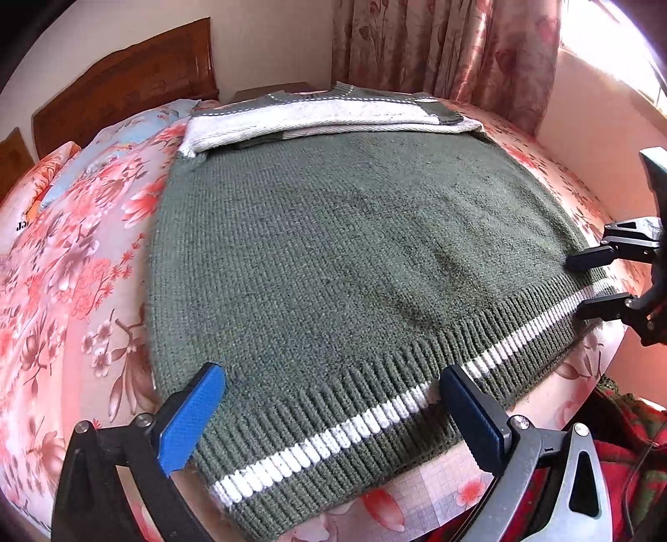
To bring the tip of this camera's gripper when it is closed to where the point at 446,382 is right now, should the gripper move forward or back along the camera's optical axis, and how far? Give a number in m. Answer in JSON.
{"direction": "back", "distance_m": 0.028}

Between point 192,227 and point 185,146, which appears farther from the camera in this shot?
point 185,146

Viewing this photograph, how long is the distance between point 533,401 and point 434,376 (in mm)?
76

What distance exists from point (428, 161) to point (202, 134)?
0.793 ft

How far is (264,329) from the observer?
0.406 feet

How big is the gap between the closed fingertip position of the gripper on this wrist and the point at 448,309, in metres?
0.069

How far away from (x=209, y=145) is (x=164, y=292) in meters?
0.174

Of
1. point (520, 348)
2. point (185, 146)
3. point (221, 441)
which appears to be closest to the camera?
point (221, 441)

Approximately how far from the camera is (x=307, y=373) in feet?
0.370

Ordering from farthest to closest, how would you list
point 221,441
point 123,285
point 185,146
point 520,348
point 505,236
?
point 185,146, point 505,236, point 123,285, point 520,348, point 221,441

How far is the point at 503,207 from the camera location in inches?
7.44

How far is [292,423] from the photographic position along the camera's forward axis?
0.100 meters

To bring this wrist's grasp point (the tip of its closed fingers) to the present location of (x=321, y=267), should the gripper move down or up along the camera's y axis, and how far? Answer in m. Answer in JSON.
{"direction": "up", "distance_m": 0.047}

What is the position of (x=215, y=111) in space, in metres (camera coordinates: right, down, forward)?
(-0.174, -0.269, 0.287)

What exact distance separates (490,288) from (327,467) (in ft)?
0.445

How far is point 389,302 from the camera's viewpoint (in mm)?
133

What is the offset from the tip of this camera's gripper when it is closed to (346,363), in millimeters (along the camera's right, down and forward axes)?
(7, -1, -15)

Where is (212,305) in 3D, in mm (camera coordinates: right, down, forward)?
(-65, 8, 129)

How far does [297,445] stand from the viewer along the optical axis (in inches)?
3.73

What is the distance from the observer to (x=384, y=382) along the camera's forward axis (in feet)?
0.364

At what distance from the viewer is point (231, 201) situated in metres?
0.177

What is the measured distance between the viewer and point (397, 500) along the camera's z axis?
0.283 feet

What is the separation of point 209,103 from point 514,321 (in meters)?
1.603

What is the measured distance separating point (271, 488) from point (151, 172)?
1.084 feet

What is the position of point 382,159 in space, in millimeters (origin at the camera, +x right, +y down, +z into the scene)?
(48, -124, 218)

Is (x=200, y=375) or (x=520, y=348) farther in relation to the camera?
(x=520, y=348)

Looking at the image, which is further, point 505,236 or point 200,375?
point 505,236
